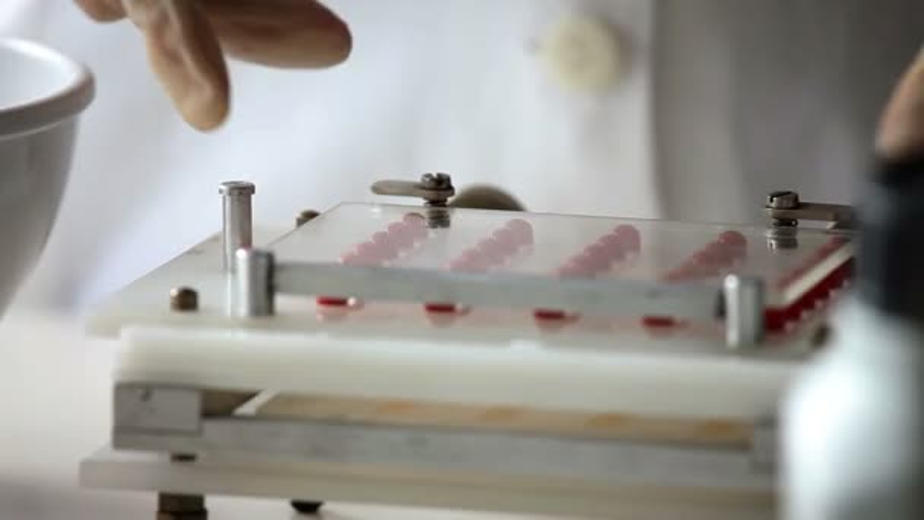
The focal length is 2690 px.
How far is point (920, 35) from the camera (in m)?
0.815
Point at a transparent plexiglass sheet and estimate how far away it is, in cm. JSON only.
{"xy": [569, 245], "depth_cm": 59.0}
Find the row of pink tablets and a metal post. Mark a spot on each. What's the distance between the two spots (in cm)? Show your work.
Row of pink tablets: pixel (382, 248), depth ≈ 58.4 cm
Metal post: pixel (236, 218), depth ≈ 59.7 cm
Gap across the image ≈ 3.3 cm
Depth gap = 59.7 − 58.4 = 1.3 cm
Distance = √(gap across the image² + depth gap²) = √(3.3² + 1.3²) = 3.5 cm
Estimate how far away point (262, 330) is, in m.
0.522
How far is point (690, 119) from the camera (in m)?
0.826
